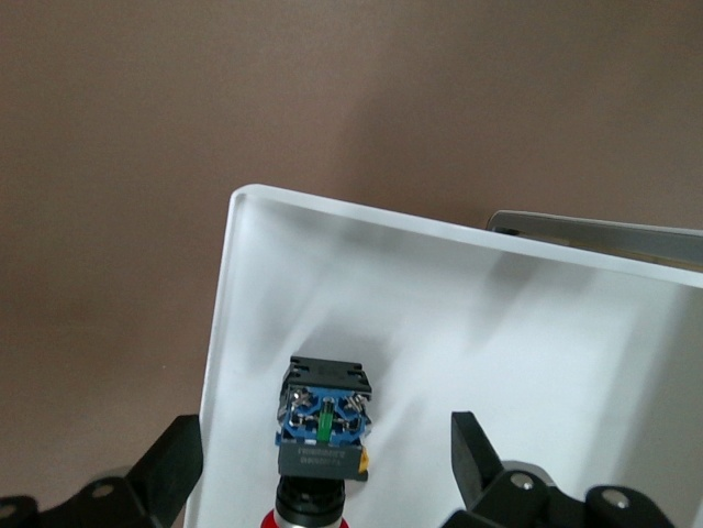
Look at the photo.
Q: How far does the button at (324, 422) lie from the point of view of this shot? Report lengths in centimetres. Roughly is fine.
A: 16 cm
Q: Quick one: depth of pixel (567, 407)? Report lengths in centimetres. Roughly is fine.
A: 22 cm
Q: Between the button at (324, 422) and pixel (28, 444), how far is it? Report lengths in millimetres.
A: 308 mm
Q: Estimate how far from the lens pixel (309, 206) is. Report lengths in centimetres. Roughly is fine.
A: 15 cm
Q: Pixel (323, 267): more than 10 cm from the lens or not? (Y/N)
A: Y
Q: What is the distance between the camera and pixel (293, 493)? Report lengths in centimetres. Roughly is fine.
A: 16 cm
